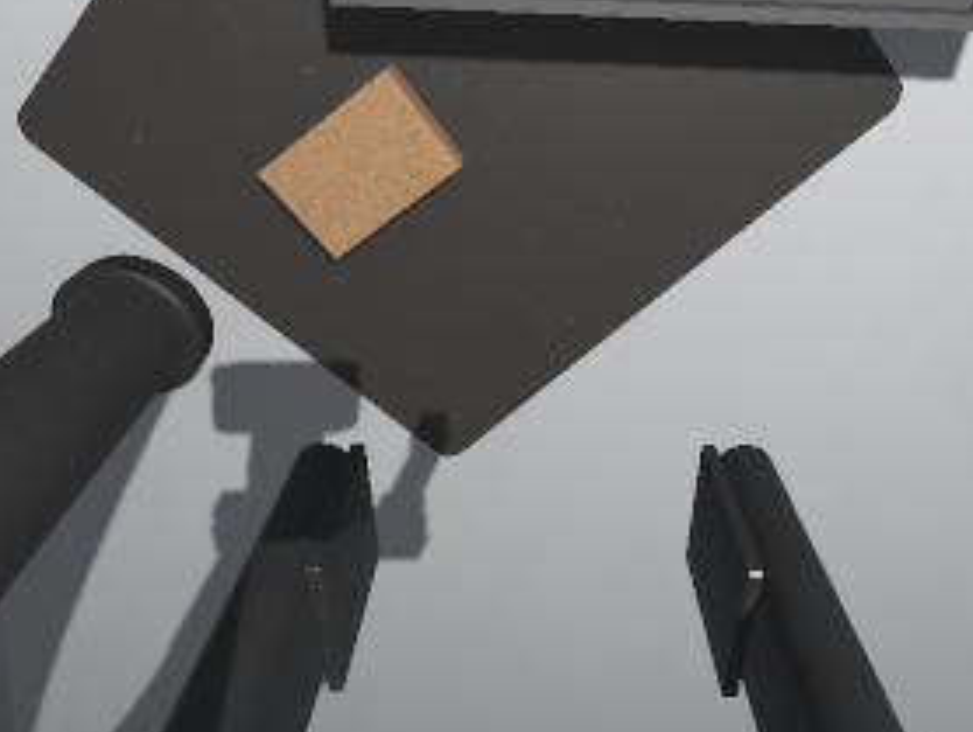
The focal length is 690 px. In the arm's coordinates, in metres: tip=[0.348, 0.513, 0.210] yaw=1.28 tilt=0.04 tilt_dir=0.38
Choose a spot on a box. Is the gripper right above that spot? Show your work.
Box: pixel (362, 162)
Where the gripper would land: (518, 110)
Gap right in the picture ≈ -0.083 m
Gap up in the picture ≈ -0.022 m
Picture right, in the arm's axes = (cos(yaw), sin(yaw)) = (cos(1.28), sin(1.28)) = (0.287, 0.958)
Picture up, in the arm's axes = (-sin(yaw), cos(yaw)) = (-0.958, 0.287)
Move = gap right · picture right + gap up · picture up = -0.083 · (0.287, 0.958) + (-0.022) · (-0.958, 0.287) = (-0.003, -0.086) m
Goal = tip + move = (0.348, 0.513) + (-0.003, -0.086) = (0.345, 0.427) m
Length of the move = √((-0.003)² + (-0.086)²) = 0.086 m
Lined up (within 0.02 m)? 0.086 ≥ 0.02, so no
